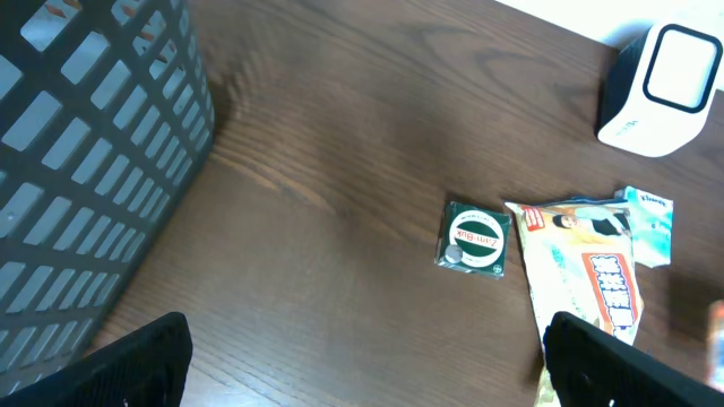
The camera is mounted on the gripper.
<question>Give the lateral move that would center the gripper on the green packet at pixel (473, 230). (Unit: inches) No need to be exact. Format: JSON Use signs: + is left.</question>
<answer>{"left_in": -4}</answer>
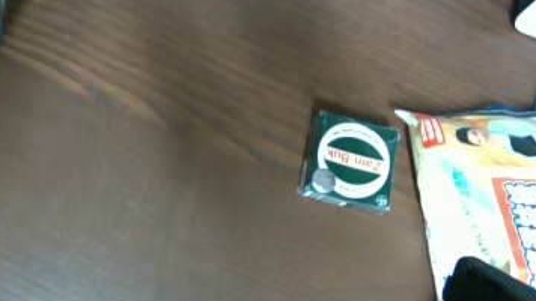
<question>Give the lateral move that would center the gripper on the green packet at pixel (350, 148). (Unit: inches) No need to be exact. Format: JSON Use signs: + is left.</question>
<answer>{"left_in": -4}</answer>
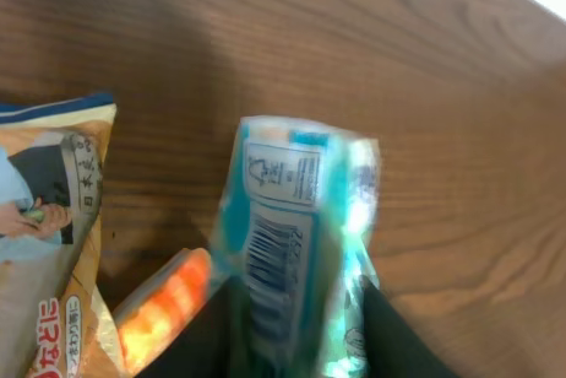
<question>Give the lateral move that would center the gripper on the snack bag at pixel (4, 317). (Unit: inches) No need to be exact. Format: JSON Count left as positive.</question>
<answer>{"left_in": 3}</answer>
